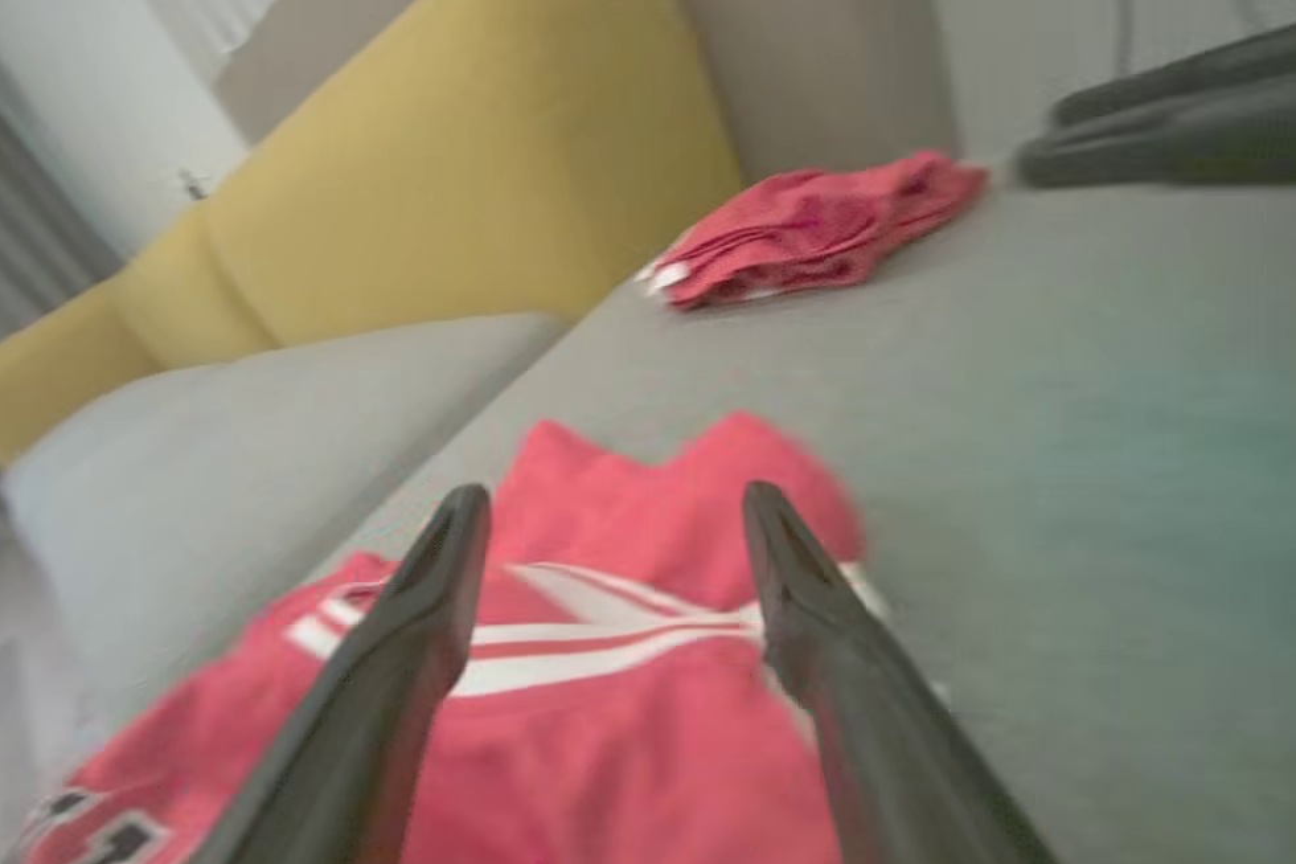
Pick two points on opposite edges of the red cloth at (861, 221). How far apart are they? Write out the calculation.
Real size: about 17.6 cm
Opposite edges: (666, 251), (968, 206)
Size in the image = sqrt((968 - 666)^2 + (251 - 206)^2) = 305 px
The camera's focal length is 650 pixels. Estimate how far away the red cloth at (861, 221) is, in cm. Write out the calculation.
Depth = focal length * real size / size in the image = 650 * 17.6 / 305 = 37.5 cm
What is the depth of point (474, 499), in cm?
10.5
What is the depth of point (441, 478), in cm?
39.8
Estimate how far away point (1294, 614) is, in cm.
15.0
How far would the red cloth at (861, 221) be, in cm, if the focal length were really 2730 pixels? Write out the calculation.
Depth = focal length * real size / size in the image = 2730 * 17.6 / 305 = 157.5 cm
